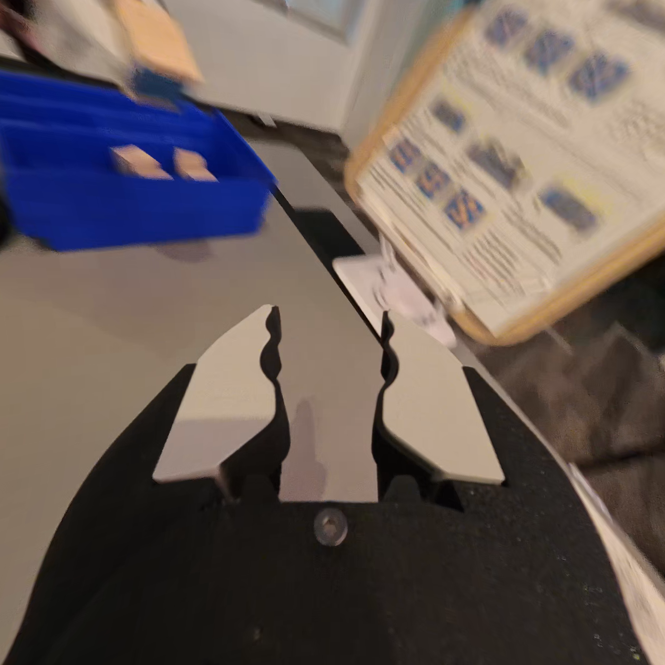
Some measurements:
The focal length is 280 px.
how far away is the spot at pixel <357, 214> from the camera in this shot Around 2.27 metres.
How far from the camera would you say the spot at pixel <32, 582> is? 0.19 metres.
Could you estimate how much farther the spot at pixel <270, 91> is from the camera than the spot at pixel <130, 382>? It's 2.29 metres farther away.
